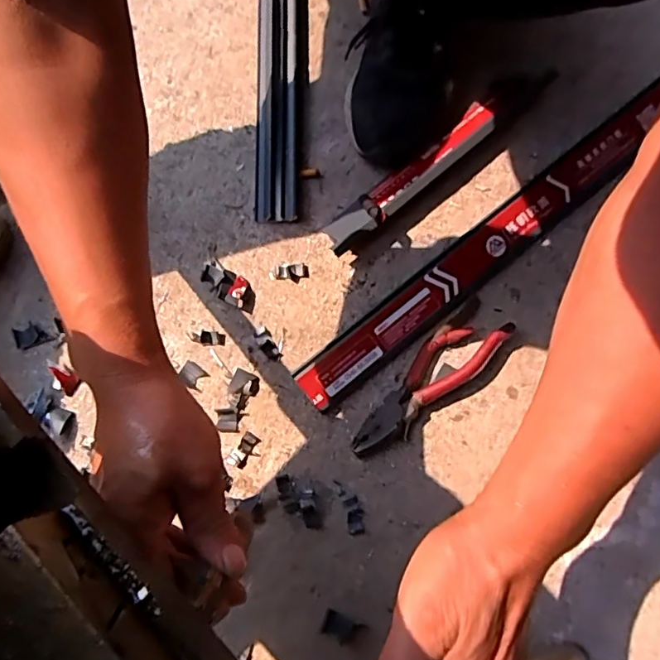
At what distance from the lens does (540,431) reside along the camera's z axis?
0.966ft

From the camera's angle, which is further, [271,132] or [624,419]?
[271,132]

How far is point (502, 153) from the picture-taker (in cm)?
61.1

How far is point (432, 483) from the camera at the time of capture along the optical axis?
53.7 centimetres

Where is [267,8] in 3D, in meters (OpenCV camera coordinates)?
(-0.074, -0.379, 0.617)

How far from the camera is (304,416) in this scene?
0.543 metres

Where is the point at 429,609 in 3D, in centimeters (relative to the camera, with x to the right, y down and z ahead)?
(5.0, 14.2, 27.5)

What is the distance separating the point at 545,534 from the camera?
0.948 feet

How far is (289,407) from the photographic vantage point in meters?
0.545

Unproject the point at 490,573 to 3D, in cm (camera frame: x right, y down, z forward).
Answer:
(8.3, 12.6, 28.4)

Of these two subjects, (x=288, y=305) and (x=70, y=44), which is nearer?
(x=70, y=44)

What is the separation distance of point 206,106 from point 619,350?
512 millimetres

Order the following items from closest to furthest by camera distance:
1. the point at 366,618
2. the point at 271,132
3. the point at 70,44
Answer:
1. the point at 70,44
2. the point at 366,618
3. the point at 271,132

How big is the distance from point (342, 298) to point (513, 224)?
195 mm

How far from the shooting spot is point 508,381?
562 mm

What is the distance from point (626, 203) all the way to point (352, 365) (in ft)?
0.996

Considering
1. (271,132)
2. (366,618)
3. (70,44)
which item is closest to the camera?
(70,44)

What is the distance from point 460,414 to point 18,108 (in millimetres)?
459

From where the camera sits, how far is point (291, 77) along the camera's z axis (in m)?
0.602

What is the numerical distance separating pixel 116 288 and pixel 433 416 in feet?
1.194

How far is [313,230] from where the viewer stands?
0.582m

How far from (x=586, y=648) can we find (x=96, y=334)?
1.683 ft

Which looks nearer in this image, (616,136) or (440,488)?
(440,488)
